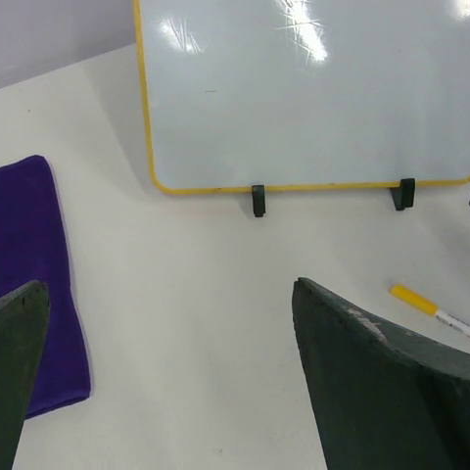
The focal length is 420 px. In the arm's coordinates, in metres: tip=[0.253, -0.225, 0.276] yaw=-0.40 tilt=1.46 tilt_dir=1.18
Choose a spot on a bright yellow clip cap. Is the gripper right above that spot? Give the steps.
Bright yellow clip cap: at (399, 291)
Spot straight below the gripper: (195, 419)
Gap right in the picture ≈ 0.202 m
Gap up in the picture ≈ 0.109 m
Picture right, in the arm's axes = (cos(yaw), sin(yaw)) = (cos(-0.40), sin(-0.40)) = (0.921, -0.389)
Picture up, in the arm's axes = (-sin(yaw), cos(yaw)) = (0.389, 0.921)
Move = gap right × picture right + gap up × picture up = 0.202 × (0.921, -0.389) + 0.109 × (0.389, 0.921) = (0.228, 0.022) m
Goal = tip + move = (0.253, -0.225) + (0.228, 0.022) = (0.481, -0.203) m
Distance to move = √(0.228² + 0.022²) = 0.229 m
Lined up (within 0.02 m)? 0.229 ≥ 0.02, so no
